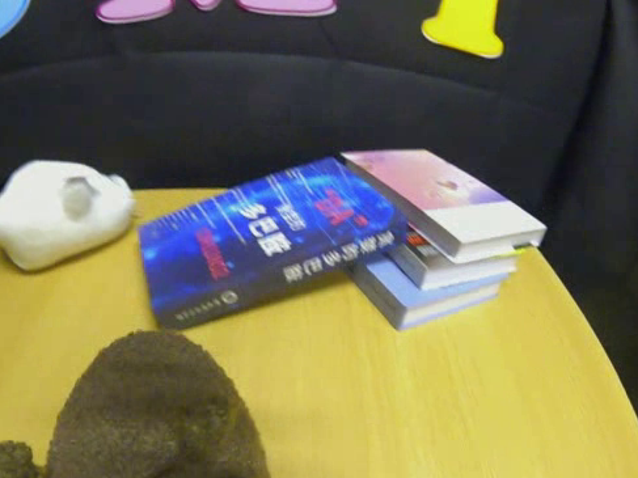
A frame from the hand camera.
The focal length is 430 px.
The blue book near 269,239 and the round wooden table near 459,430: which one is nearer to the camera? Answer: round wooden table
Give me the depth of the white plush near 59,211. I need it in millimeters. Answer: 427
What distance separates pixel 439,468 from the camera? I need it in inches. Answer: 11
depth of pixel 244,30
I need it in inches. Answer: 23
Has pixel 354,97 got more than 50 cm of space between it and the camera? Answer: yes
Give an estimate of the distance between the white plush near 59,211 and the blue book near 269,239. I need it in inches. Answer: 10
